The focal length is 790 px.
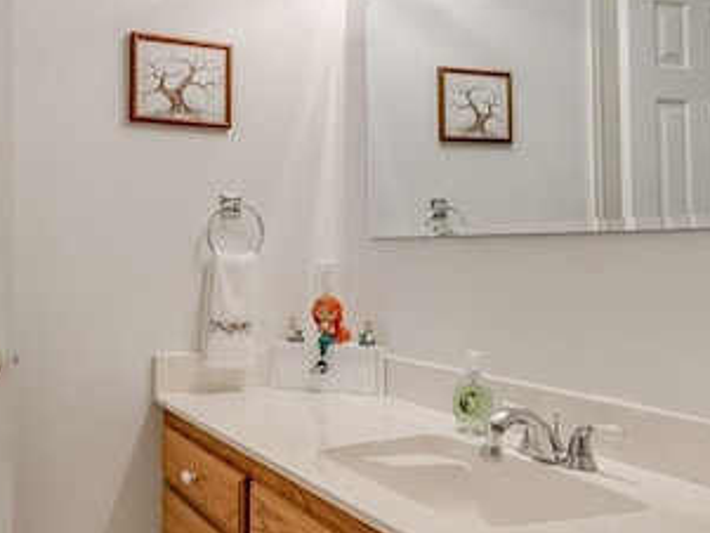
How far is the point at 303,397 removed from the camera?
81.0 inches

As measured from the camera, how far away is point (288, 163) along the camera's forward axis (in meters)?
2.23

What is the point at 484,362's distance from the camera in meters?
1.84

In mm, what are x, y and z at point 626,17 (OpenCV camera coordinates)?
(489, -458, 1522)

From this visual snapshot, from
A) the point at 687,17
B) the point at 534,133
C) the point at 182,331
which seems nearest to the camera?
the point at 687,17

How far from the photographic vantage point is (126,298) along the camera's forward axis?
1.98 metres

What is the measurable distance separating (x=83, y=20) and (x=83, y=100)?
0.21 metres

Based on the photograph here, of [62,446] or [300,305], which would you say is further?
[300,305]

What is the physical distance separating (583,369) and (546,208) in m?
0.33

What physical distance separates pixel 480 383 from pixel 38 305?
3.48ft

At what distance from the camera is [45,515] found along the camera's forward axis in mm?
1893

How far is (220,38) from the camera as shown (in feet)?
6.92

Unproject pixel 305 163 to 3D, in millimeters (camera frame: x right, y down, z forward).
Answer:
(-148, -295, 2257)

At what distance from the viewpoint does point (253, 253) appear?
2.13 metres

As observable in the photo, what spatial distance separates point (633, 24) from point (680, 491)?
817mm

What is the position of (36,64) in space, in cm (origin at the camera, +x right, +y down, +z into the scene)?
(-79, -50, 185)

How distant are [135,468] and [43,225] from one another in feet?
2.21

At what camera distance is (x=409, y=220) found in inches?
80.6

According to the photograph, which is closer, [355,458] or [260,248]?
[355,458]

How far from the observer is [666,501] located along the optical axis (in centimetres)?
132

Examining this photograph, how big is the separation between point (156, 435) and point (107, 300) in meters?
0.38

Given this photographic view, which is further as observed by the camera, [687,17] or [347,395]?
[347,395]

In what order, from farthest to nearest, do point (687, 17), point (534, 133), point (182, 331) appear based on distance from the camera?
point (182, 331) > point (534, 133) > point (687, 17)
